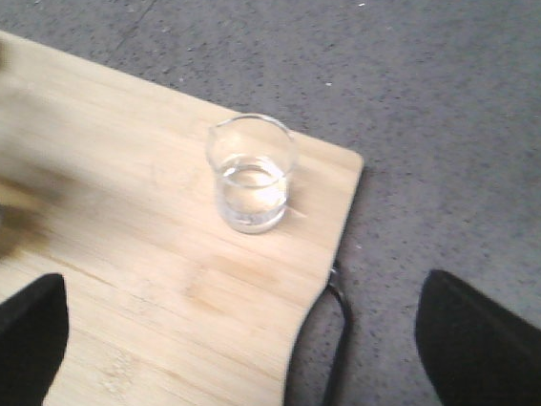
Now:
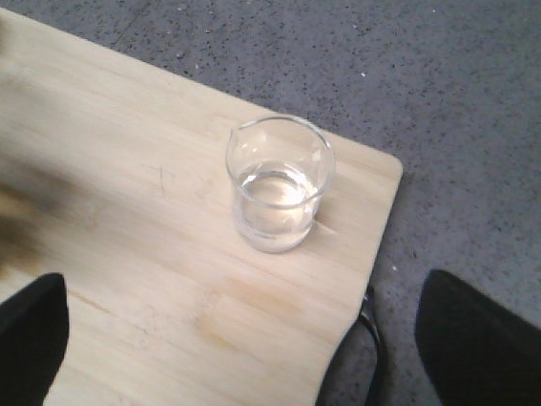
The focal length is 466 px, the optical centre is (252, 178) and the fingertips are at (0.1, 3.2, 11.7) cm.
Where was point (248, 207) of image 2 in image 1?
[228, 194]
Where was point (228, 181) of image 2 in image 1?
[212, 175]
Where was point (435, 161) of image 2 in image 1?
[393, 157]
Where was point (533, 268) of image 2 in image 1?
[480, 245]
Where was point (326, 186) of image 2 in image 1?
[292, 174]
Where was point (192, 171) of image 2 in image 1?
[179, 167]
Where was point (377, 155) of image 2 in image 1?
[340, 150]
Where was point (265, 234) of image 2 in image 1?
[244, 217]
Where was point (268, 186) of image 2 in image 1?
[245, 177]
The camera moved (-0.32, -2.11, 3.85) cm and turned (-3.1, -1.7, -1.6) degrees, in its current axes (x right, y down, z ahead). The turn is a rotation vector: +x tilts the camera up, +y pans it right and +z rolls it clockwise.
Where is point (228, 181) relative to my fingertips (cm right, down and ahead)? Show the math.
In image 1: (212, 175)
Lens distortion: small
Corrected for the turn = (212, 175) rotated by (3.1, 1.7, 1.6) degrees = (226, 149)
Disparity in y = 149 - 181 = -32 px
Pixels from centre = 149 - 178 = -29 px
Depth = (focal length * move down - pixels from centre * move ahead) / disparity = (466 * (-2.11) - (-29) * 3.85) / (-32) = (-983.26 - (-111.65)) / (-32) = -871.61 / (-32) = 27.2 cm
Right of the camera = (x - centre x) * depth / focal length = (228 - 252) * 27.2 / 466 = -1.4 cm
Down from the camera = (y - centre y) * depth / focal length = (181 - 178) * 27.2 / 466 = 0.2 cm
From the fingertips = (right, down, depth) - fingertips = (-1.4, 0.2, 27.2) - (0.1, 3.2, 11.7) = (-1.5, -3.0, 15.5) cm
Between the fingers? no
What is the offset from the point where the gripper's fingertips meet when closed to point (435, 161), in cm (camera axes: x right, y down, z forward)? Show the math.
In image 1: (393, 157)
Lens distortion: small
Corrected for the turn = (393, 157) rotated by (3.1, 1.7, 1.6) degrees = (410, 136)
Disparity in x = 410 - 435 = -25 px
Pixels from centre = 410 - 252 = 158 px
Depth = (focal length * move right - pixels from centre * move ahead) / disparity = (466 * (-0.32) - 158 * 3.85) / (-25) = (-149.12 - 608.3) / (-25) = -757.42 / (-25) = 30.3 cm
Right of the camera = (x - centre x) * depth / focal length = (435 - 252) * 30.3 / 466 = 11.9 cm
Down from the camera = (y - centre y) * depth / focal length = (161 - 178) * 30.3 / 466 = -1.1 cm
From the fingertips = (right, down, depth) - fingertips = (11.9, -1.1, 30.3) - (0.1, 3.2, 11.7) = (11.8, -4.3, 18.6) cm
Between the fingers? no
